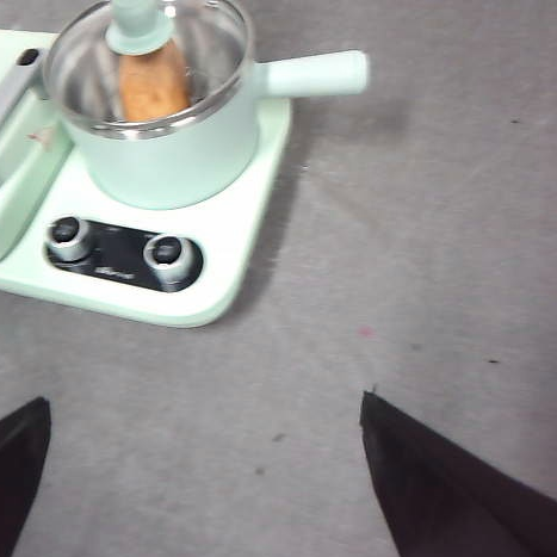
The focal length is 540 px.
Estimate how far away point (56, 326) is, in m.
0.461
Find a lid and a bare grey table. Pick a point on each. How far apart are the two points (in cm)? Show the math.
Lid: pixel (127, 48), depth ≈ 37.6 cm
Bare grey table: pixel (435, 240), depth ≈ 44.7 cm
Difference in the image plane ≈ 27.7 cm
Depth difference = 44.7 - 37.6 = 7.1 cm
Straight-line distance = √(difference in the image plane² + depth difference²) = √(27.7² + 7.1²) = 28.6 cm
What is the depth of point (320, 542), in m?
0.348
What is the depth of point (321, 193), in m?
0.490
